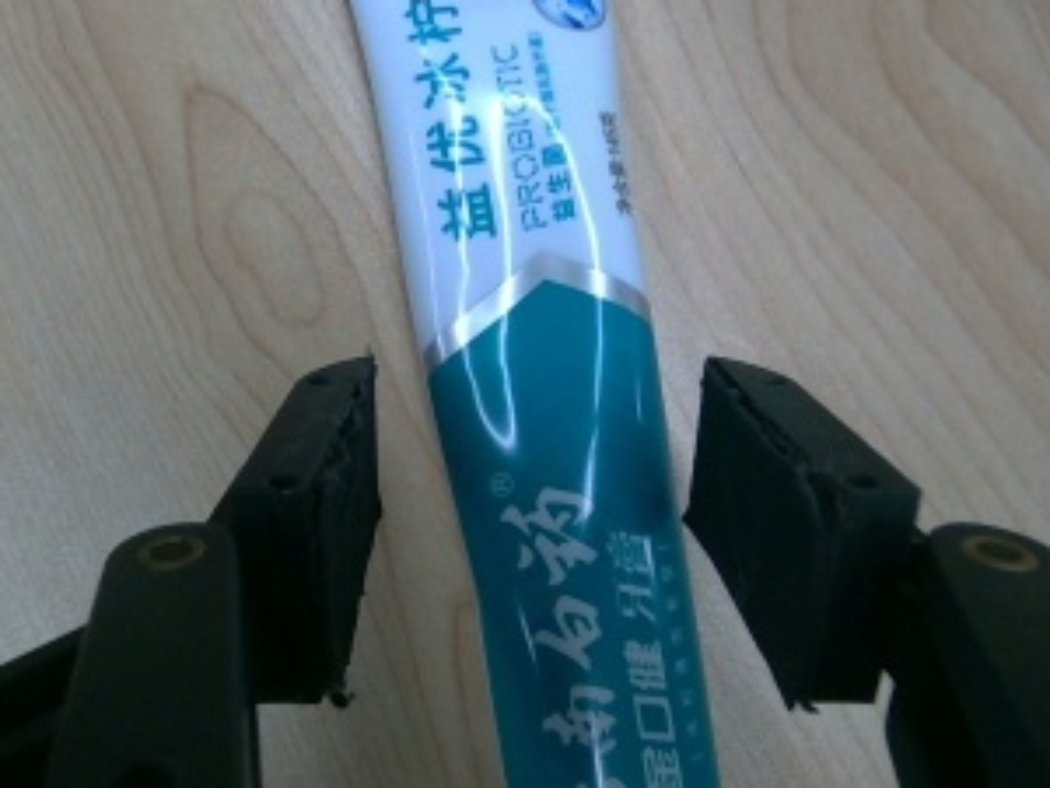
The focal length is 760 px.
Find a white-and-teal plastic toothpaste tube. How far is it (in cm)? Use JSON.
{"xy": [484, 19], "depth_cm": 11.5}
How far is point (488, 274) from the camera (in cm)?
11.1
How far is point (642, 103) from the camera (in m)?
0.13
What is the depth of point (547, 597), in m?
0.10
